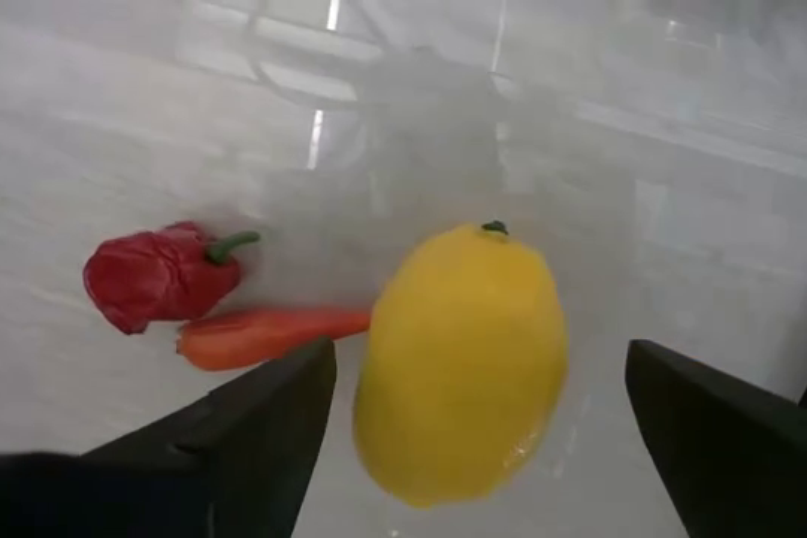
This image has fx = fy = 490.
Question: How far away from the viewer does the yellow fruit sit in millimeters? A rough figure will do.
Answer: 98

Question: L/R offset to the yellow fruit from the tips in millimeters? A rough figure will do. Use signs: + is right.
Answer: -5

